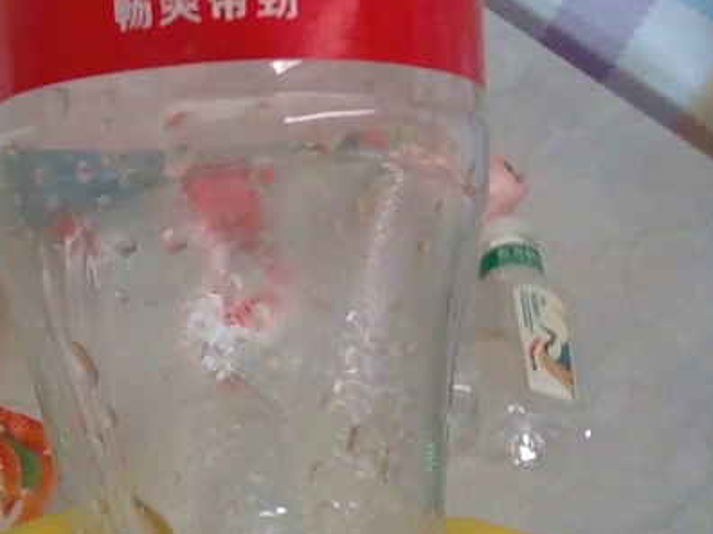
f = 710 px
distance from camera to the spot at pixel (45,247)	0.072 m
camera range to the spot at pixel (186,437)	0.069 m
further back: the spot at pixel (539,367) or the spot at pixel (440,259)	the spot at pixel (539,367)
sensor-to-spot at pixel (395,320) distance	0.077 m
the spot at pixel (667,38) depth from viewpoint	0.770 m
